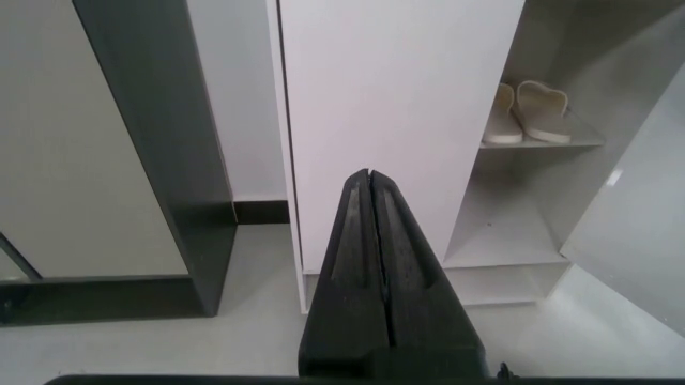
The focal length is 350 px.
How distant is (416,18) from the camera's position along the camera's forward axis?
311mm

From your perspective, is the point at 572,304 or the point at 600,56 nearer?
the point at 600,56

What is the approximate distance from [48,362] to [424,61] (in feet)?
2.280

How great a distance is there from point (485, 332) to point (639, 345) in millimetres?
262

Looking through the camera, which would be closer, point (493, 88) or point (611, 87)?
point (493, 88)

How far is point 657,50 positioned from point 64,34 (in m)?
0.619

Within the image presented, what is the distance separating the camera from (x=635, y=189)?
1.457ft

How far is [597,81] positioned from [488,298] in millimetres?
377

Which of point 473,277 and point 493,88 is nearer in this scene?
point 493,88

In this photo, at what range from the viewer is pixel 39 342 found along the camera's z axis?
1.841 feet

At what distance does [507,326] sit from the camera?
61.2 centimetres

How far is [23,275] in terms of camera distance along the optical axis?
19.30 inches

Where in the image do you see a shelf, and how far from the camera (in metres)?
(583, 139), 0.485 metres

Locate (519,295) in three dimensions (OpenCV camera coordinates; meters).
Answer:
(0.313, 0.175, 0.613)

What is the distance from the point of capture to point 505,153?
2.291 feet

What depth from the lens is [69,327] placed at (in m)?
0.579

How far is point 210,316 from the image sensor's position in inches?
23.34

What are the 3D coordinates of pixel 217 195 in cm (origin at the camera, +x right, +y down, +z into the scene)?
(-22.9, -0.3, 64.2)
